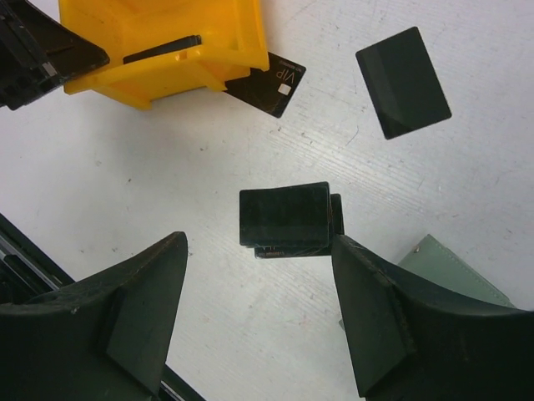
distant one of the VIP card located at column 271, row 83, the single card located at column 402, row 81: VIP card
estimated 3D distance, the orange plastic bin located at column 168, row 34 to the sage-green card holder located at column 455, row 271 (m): 0.36
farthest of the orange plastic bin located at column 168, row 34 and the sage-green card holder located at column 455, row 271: orange plastic bin
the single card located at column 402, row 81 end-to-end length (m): 0.08
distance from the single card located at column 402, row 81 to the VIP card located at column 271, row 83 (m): 0.12
